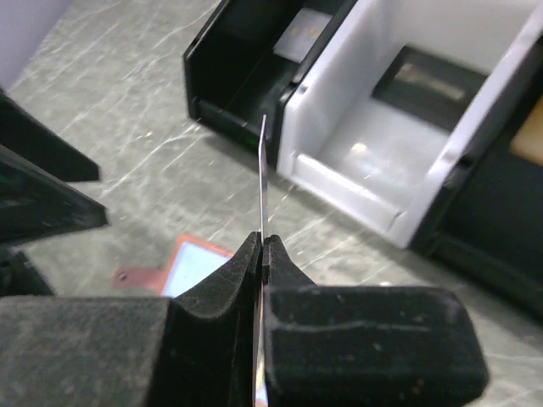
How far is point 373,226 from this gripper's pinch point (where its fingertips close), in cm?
12.5

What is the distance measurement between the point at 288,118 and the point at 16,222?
18.1 cm

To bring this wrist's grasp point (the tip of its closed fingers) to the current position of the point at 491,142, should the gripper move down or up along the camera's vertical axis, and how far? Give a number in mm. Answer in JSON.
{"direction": "up", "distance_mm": 52}

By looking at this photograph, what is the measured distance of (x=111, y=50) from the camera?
0.462m

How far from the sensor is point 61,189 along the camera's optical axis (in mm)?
179

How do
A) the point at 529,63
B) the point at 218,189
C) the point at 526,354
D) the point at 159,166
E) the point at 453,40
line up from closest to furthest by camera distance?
1. the point at 529,63
2. the point at 526,354
3. the point at 453,40
4. the point at 218,189
5. the point at 159,166

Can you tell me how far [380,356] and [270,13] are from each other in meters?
0.369

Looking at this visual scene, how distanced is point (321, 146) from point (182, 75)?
20.8cm

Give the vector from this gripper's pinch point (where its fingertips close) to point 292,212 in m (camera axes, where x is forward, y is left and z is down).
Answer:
(0.158, -0.016, -0.006)

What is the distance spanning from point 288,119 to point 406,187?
113 millimetres

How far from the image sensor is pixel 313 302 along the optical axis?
33 mm

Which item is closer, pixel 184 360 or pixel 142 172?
pixel 184 360

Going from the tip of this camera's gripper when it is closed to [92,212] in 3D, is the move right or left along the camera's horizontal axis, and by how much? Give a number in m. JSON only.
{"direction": "left", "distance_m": 0.105}

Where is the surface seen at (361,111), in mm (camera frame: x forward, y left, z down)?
(307, -78, -83)

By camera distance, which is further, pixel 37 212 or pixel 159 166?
pixel 159 166

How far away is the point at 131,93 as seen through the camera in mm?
424

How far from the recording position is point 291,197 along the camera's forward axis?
31.2 cm

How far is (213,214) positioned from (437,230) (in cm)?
20.7

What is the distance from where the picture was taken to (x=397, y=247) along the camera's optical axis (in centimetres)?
26.9

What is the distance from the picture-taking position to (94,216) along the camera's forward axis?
0.194 metres

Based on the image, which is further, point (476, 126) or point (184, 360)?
point (476, 126)

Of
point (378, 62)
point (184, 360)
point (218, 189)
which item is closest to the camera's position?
point (184, 360)

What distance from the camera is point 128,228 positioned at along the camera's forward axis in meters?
0.367

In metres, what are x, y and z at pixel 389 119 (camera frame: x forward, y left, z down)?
(0.297, -0.099, -0.073)

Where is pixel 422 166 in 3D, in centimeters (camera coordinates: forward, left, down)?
(27.7, -12.0, -2.9)

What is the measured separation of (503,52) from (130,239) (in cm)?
38.3

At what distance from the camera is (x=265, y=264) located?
0.351 feet
